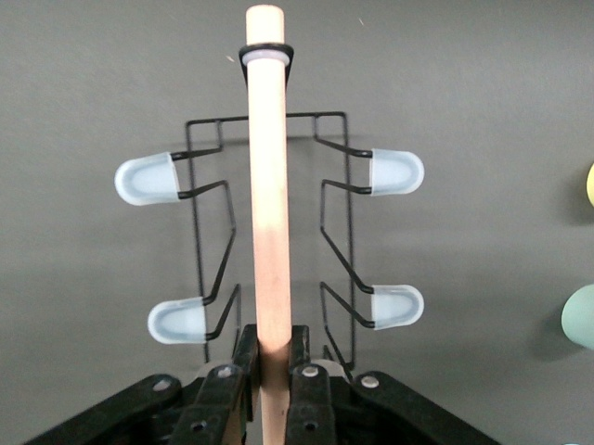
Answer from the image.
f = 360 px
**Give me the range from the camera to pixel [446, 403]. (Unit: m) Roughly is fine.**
about 0.42 m

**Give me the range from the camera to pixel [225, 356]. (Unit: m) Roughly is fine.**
about 0.38 m

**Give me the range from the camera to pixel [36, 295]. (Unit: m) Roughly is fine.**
about 0.35 m

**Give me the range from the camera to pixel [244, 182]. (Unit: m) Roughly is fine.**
about 0.36 m

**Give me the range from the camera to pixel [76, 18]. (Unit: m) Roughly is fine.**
about 0.32 m

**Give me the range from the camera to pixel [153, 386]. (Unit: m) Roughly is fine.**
about 0.11 m

